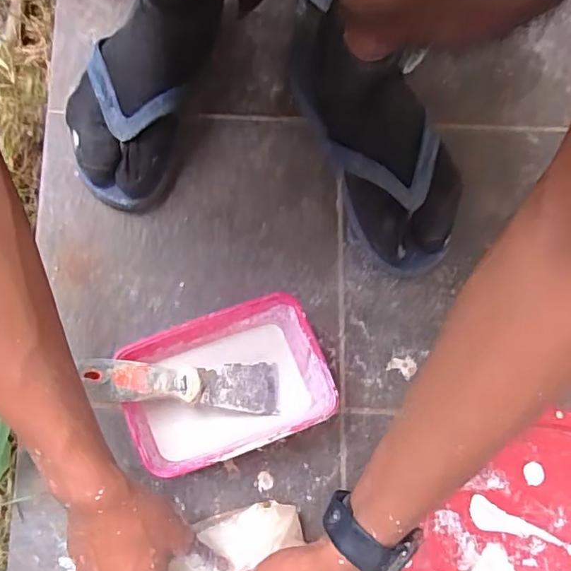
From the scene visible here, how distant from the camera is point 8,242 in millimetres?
302

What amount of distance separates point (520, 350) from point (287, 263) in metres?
0.291

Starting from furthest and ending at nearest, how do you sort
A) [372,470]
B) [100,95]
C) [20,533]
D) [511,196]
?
[511,196], [100,95], [20,533], [372,470]

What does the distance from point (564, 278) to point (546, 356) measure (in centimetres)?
3.8

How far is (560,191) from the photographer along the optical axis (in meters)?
0.291

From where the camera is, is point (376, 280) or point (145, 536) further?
point (376, 280)

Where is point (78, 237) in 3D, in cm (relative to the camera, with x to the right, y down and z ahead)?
(-20.3, -4.3, 52.8)

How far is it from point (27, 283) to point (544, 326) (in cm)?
27.6

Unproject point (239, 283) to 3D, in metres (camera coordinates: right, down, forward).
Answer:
(-0.049, 0.003, 0.544)

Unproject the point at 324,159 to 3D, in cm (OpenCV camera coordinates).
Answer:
(3.4, -12.0, 60.3)

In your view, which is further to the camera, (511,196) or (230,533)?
(511,196)

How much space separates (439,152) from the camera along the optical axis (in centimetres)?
56.5

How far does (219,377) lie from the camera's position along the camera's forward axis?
473 millimetres

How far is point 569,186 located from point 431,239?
0.869ft

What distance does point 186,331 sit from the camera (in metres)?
0.478

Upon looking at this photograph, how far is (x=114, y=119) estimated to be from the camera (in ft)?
1.716

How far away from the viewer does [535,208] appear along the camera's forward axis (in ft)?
0.983

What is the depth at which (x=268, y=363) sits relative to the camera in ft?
1.660

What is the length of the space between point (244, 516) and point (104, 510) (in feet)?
0.511

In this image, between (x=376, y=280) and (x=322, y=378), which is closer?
(x=322, y=378)

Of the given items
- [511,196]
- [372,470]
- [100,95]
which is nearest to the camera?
[372,470]

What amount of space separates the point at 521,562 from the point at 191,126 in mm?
517

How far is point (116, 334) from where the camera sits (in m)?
0.504
